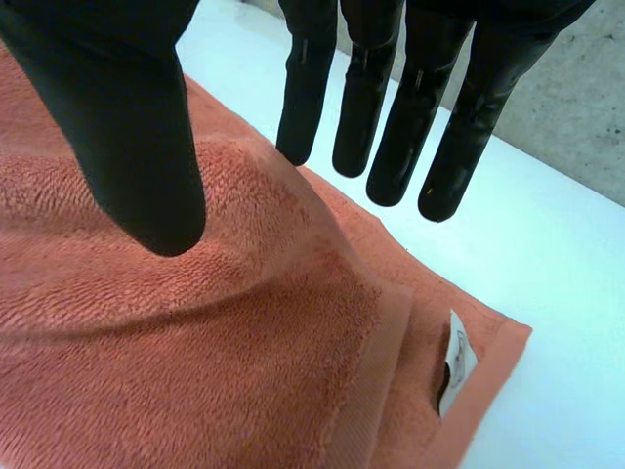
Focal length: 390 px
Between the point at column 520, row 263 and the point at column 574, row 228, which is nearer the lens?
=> point at column 520, row 263
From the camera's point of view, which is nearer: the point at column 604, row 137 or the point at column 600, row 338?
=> point at column 600, row 338
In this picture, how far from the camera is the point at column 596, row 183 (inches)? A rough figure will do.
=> 21
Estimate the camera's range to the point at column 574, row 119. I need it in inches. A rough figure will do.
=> 21
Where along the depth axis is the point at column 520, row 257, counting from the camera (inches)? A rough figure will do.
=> 15
